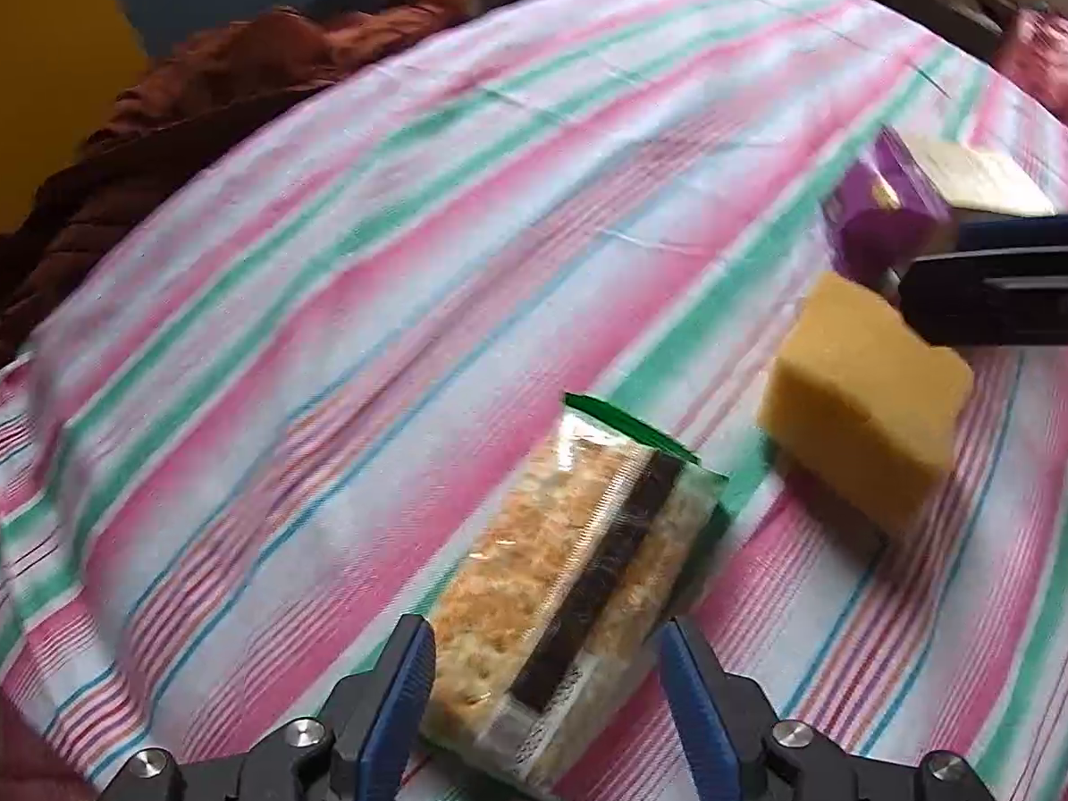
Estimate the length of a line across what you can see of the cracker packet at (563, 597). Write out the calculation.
Actual size ≈ 5.1 cm
Edge pixels: (475, 542), (642, 646)
Size in the image = √((642 - 475)² + (646 - 542)²) = 197 px
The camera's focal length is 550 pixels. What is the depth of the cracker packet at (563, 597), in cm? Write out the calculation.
Depth = focal length · actual size / size in the image = 550 · 5.1 / 197 = 14.2 cm
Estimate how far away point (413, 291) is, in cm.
19.8
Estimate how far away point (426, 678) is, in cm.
10.9
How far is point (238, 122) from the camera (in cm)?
28.7
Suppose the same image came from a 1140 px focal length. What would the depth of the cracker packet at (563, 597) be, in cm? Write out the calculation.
Depth = focal length · actual size / size in the image = 1140 · 5.1 / 197 = 29.5 cm
